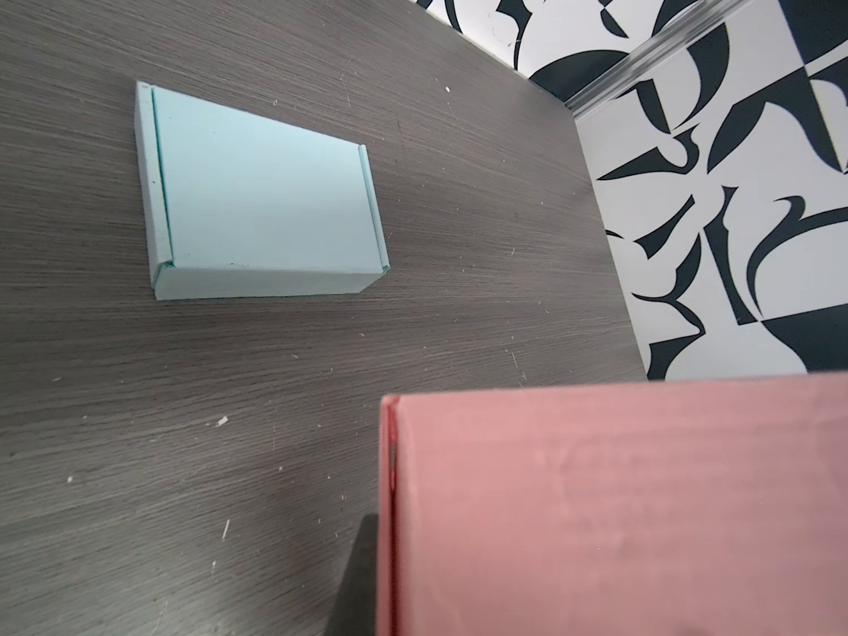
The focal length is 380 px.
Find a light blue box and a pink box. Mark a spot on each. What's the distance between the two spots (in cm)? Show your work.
Light blue box: pixel (261, 212), depth ≈ 23.5 cm
Pink box: pixel (599, 522), depth ≈ 6.0 cm
Offset across the image ≈ 14.8 cm
Depth offset = 23.5 − 6.0 = 17.5 cm
Total distance = √(offset across the image² + depth offset²) = √(14.8² + 17.5²) = 22.9 cm
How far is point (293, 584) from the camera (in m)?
0.23
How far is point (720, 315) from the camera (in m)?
0.63
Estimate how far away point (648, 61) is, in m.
0.69
